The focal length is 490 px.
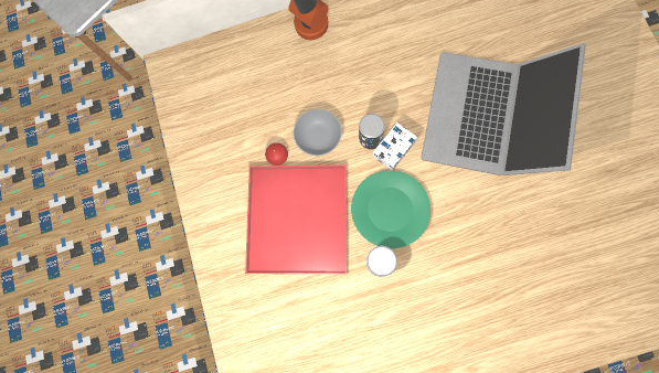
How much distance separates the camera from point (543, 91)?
4.198ft

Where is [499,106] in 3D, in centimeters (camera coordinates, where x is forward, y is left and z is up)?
(136.5, -46.6, 22.0)

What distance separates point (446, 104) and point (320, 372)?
78.7 cm

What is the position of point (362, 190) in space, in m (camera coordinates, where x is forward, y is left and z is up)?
(1.343, -0.089, -0.010)

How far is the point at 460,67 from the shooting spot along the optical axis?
1.391 metres

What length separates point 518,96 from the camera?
1.351 m

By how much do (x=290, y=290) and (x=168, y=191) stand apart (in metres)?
1.028

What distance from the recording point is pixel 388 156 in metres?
1.313

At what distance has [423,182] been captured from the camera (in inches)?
53.20

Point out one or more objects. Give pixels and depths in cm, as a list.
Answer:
- box [394,146]: 131.7 cm
- bowl [317,132]: 139.0 cm
- laptop [506,113]: 136.0 cm

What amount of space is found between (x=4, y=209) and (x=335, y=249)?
1668 mm

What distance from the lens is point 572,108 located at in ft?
3.904

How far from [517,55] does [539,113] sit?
8.75 inches

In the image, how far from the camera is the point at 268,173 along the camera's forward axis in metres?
1.378

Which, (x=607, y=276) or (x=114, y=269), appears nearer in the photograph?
(x=607, y=276)

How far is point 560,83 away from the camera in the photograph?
1.240 metres
